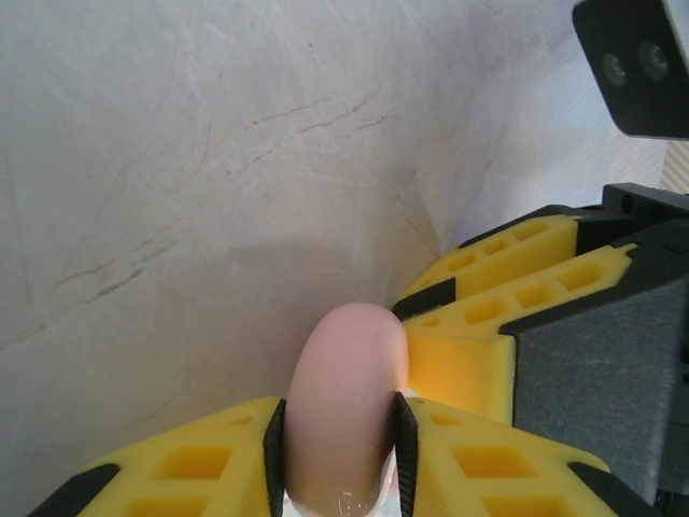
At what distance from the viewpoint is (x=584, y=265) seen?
4.08 inches

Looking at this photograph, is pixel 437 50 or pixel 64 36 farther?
pixel 437 50

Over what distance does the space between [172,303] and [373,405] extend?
0.141ft

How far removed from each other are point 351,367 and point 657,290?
6.3 centimetres

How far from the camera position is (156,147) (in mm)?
73

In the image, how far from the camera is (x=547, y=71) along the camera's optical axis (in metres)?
0.189

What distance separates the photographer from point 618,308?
0.086 meters

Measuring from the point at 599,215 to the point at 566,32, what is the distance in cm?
11.9

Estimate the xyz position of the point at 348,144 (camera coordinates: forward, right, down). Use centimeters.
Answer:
(10.7, 0.3, -2.9)

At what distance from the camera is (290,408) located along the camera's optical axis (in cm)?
8.2

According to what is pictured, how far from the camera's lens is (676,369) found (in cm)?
9.0

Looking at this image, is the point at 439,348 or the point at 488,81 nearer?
the point at 439,348

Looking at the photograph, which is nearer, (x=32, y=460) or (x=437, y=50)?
(x=32, y=460)

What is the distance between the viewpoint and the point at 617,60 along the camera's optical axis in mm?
114

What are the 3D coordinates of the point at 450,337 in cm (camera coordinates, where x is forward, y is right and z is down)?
(10.2, 2.7, 1.9)

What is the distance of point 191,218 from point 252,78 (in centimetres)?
3.0

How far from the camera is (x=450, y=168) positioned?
0.475 ft
